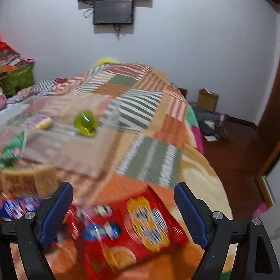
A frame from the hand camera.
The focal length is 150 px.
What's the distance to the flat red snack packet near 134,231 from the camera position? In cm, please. approx. 13.3 centimetres
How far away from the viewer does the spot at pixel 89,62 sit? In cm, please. approx. 145.2 centimetres
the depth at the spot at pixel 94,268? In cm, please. approx. 9.2 centimetres
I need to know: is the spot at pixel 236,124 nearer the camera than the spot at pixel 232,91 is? nope
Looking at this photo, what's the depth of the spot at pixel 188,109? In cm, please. approx. 52.3 centimetres
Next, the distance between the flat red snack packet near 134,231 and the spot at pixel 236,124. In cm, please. approx. 221.6 centimetres
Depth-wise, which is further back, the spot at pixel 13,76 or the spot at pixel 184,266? the spot at pixel 13,76
